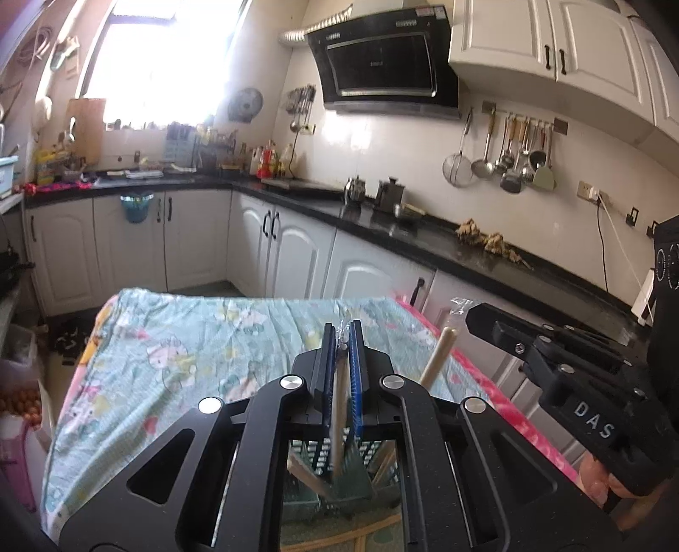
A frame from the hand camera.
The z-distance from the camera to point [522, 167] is 875mm.
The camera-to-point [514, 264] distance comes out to 827mm.
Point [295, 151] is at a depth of 1792mm.
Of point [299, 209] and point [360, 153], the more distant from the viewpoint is point [360, 153].
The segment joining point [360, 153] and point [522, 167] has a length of 919mm.
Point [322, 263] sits 1009mm from the camera.
